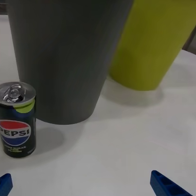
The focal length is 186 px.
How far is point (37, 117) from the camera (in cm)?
35.1
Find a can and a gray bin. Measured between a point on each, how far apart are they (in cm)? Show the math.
Can: at (15, 119), depth ≈ 23.0 cm
Gray bin: at (69, 44), depth ≈ 24.4 cm
Offset across the image ≈ 12.0 cm
Depth offset = 24.4 − 23.0 = 1.4 cm
Total distance = √(offset across the image² + depth offset²) = √(12.0² + 1.4²) = 12.1 cm
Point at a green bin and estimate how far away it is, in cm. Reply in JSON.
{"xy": [153, 39], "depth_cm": 40.8}
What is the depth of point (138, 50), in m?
0.434
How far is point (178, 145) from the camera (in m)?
0.361
